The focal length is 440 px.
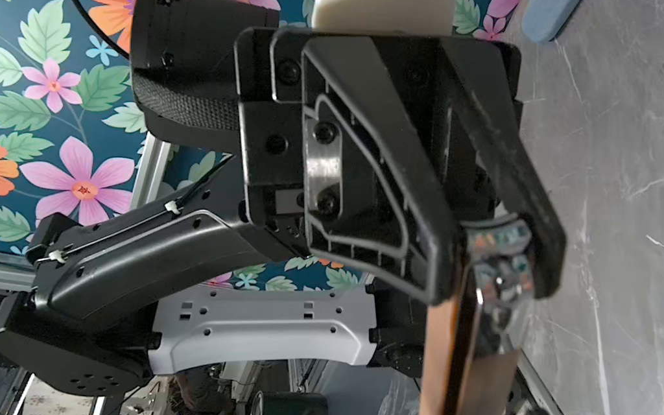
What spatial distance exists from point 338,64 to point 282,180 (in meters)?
0.050

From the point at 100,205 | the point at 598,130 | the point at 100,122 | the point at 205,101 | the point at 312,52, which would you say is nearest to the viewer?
the point at 312,52

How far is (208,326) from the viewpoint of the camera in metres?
0.409

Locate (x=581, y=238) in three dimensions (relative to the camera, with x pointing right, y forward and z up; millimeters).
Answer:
(244, 395, -29)

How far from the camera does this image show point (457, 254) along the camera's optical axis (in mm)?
86

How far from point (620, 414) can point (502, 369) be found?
334mm

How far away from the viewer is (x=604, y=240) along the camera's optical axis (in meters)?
0.370

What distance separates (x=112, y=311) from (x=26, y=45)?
0.432 meters

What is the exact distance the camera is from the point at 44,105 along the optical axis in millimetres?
639

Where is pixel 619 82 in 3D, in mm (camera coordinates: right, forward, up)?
(284, 387, 116)

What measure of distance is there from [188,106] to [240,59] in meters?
0.061

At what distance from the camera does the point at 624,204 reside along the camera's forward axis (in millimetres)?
359

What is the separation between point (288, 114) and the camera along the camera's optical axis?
0.480 ft

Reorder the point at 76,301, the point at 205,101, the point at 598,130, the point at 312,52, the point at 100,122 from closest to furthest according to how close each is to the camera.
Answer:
1. the point at 312,52
2. the point at 205,101
3. the point at 76,301
4. the point at 598,130
5. the point at 100,122

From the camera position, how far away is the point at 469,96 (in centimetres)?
11.4

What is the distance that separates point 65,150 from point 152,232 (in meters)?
0.448

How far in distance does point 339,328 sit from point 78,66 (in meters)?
0.479

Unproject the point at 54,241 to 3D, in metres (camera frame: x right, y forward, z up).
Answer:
(-0.197, 0.356, -0.022)

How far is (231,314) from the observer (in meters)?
0.416

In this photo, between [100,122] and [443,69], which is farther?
[100,122]

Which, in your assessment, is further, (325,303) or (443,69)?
(325,303)

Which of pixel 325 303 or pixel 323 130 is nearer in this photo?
pixel 323 130

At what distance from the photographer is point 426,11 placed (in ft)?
0.430
